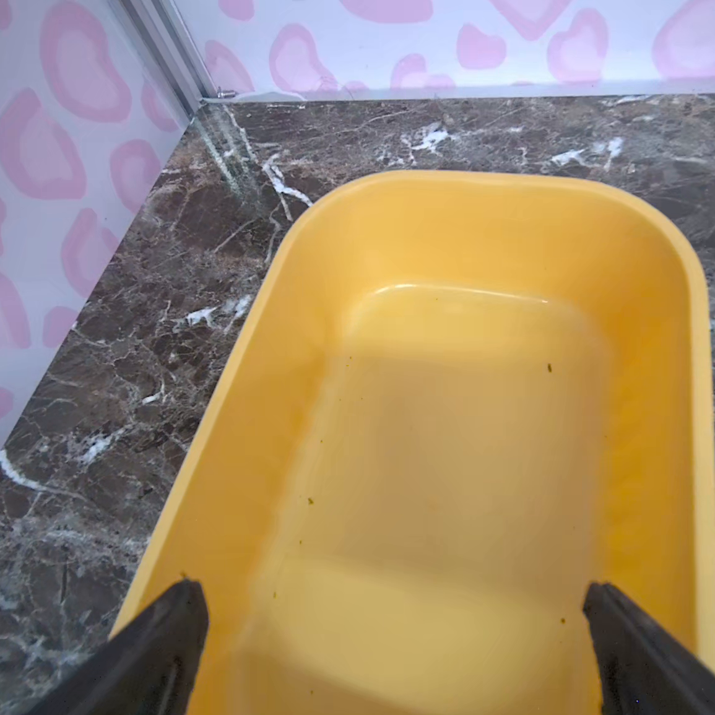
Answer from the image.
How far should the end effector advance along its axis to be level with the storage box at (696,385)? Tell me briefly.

5.1 centimetres forward.

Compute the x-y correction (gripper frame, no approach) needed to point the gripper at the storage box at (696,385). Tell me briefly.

Move the gripper 9.4 centimetres right and 2.6 centimetres up.

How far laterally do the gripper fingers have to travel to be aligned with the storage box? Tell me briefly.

9.4 centimetres right.

